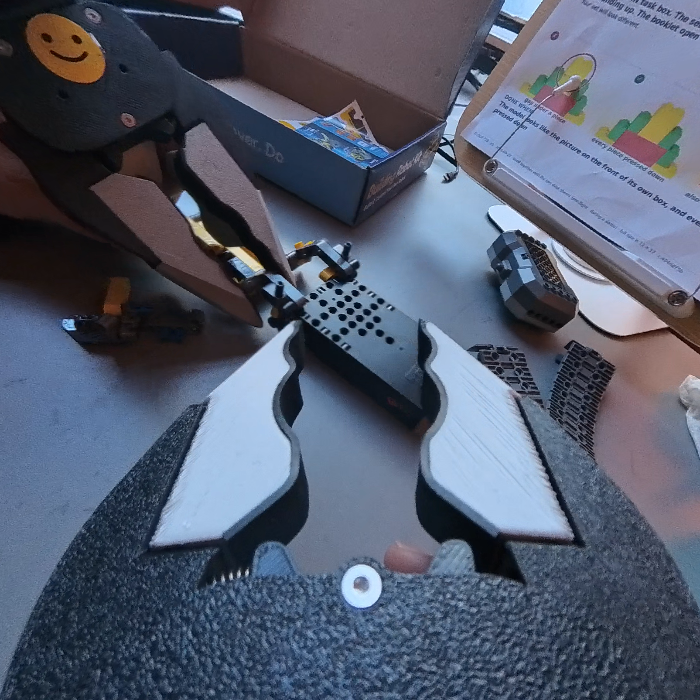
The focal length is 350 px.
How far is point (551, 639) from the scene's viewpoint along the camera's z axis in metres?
0.044

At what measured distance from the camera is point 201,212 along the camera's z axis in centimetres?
23.0

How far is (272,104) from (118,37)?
0.369m

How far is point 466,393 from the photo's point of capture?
0.311 ft

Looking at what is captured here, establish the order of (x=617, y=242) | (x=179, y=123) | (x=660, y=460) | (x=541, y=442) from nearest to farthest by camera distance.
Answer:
(x=541, y=442) → (x=179, y=123) → (x=660, y=460) → (x=617, y=242)

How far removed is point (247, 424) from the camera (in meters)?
0.086

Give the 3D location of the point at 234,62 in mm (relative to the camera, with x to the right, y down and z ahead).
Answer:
(-160, -399, 513)

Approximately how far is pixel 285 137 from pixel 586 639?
1.198 ft

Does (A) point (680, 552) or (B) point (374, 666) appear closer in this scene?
(B) point (374, 666)

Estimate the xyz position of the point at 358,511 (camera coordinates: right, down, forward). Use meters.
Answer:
(0.005, 0.081, 0.172)

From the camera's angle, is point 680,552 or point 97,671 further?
point 680,552

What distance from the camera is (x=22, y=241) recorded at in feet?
0.769

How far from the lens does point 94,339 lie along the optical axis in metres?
0.196

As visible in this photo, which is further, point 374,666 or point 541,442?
point 541,442

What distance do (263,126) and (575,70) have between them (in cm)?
27.7

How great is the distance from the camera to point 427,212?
40.7cm

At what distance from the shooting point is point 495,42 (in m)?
1.734

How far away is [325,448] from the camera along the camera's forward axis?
0.190 meters

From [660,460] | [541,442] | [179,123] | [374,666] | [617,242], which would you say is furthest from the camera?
[617,242]

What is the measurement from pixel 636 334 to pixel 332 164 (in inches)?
13.39

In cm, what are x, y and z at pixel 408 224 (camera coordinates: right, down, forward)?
(6.3, -13.2, 37.7)

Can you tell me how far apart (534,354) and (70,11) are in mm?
337

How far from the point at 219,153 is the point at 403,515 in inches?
8.51
